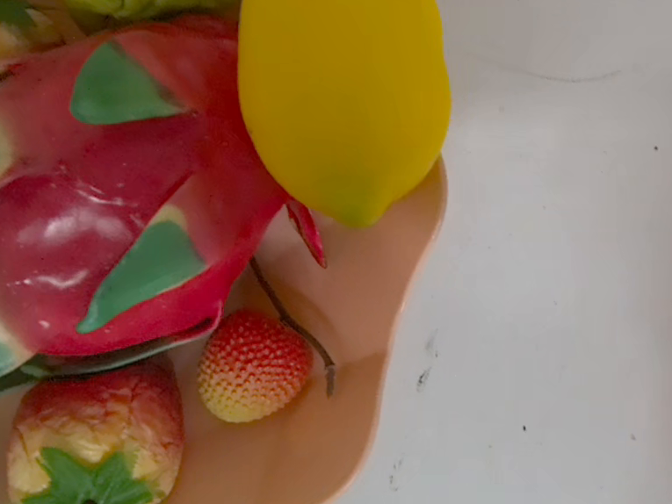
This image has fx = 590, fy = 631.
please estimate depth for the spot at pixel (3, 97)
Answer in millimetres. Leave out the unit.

185

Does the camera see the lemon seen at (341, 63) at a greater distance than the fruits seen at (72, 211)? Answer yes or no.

no

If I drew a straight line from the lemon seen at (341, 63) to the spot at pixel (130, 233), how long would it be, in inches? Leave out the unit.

3.0

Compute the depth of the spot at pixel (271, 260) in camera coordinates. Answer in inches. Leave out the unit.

10.2

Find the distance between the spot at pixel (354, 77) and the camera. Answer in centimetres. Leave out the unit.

15.9

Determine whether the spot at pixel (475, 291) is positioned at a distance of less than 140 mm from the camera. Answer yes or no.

no

